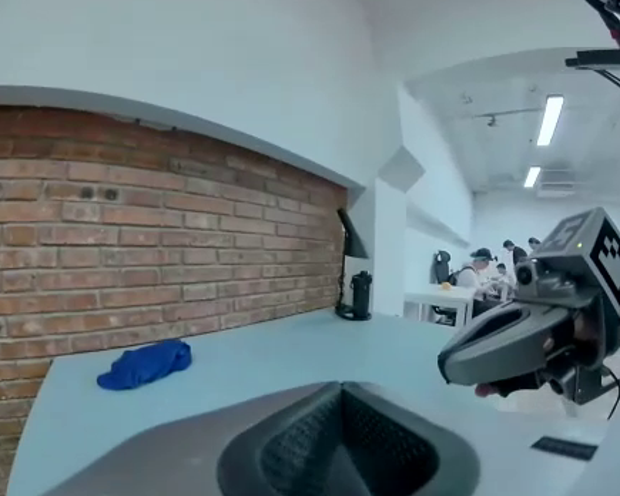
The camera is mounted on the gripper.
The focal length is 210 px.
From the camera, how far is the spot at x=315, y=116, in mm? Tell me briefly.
The depth is 842mm.
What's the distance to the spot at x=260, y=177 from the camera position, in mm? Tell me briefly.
Somewhere near 841mm.
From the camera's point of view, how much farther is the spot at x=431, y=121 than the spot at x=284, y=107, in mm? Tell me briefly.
The gap is 1595mm.
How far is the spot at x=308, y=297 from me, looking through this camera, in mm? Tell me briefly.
The spot at x=308, y=297 sits about 1003mm away.
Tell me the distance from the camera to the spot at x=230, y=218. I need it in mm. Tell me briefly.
Maybe 757mm.
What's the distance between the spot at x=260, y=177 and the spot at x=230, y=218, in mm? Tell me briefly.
About 210mm.
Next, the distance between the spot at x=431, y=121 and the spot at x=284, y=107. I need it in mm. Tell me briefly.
Just about 2526mm.
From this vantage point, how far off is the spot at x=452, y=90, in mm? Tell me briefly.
Looks like 2035mm.
